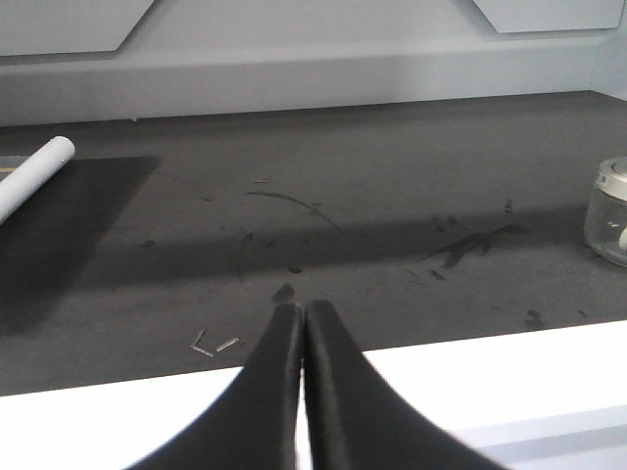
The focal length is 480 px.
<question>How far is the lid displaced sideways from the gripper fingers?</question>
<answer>0.266m right</answer>
